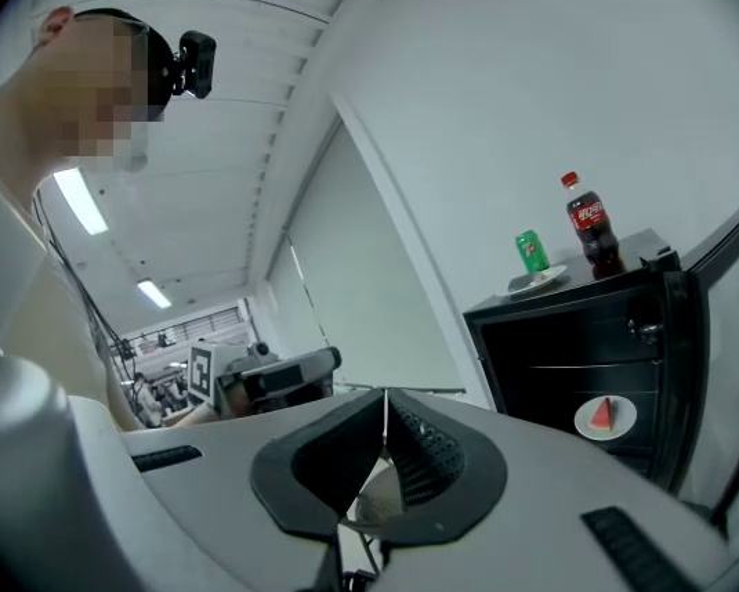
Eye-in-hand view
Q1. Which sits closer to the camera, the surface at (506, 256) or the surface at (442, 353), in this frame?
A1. the surface at (506, 256)

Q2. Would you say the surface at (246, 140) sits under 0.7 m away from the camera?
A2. no

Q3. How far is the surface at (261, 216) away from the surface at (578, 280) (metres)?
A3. 2.79 m

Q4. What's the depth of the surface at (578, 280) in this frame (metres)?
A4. 0.23 m

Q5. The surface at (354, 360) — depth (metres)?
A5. 1.94 m

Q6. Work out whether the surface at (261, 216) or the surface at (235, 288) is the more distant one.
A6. the surface at (235, 288)

